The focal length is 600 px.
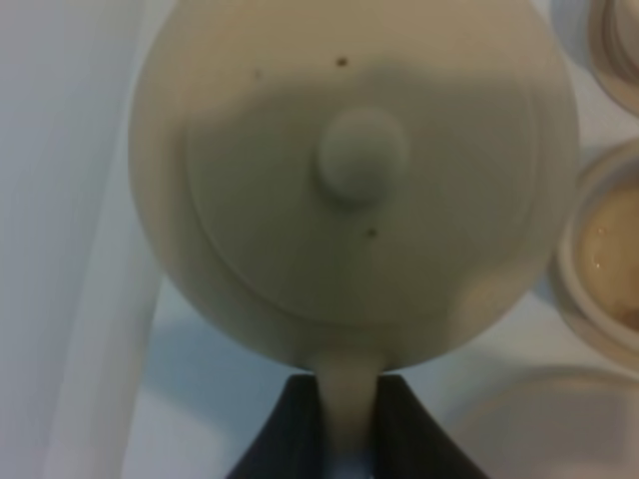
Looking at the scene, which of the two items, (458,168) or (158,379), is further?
(158,379)

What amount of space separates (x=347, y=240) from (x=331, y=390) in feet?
0.082

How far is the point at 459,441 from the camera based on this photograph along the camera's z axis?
21.5 centimetres

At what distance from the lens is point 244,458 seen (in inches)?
3.50

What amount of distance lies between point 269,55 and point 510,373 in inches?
6.22

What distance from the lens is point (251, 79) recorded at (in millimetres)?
93

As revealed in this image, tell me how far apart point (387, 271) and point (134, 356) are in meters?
0.219

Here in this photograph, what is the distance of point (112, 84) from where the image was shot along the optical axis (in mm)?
308

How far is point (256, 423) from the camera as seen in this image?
0.823 feet

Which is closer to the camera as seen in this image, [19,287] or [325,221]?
[325,221]

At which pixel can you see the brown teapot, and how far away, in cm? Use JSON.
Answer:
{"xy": [354, 180], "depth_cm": 9.0}

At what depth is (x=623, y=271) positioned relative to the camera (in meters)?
0.191

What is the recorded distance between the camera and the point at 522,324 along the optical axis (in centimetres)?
21.1

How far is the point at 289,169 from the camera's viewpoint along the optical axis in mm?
91

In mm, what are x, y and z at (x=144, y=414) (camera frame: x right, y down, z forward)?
(-82, 77, 276)

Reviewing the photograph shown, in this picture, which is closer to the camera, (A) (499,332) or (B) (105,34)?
(A) (499,332)

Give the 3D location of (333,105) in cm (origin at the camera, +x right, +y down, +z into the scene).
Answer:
(0.1, -2.1, 9.1)

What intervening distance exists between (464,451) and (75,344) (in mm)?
192
